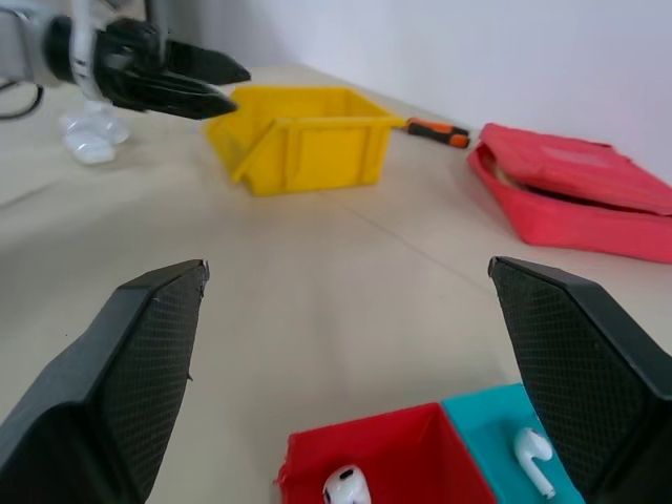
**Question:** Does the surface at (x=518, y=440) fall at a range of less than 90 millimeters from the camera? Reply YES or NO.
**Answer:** NO

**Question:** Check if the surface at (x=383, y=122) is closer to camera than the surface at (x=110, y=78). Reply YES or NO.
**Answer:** NO

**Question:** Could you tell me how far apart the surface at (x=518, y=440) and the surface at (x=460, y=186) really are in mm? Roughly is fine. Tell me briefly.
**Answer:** Looks like 371 millimeters.

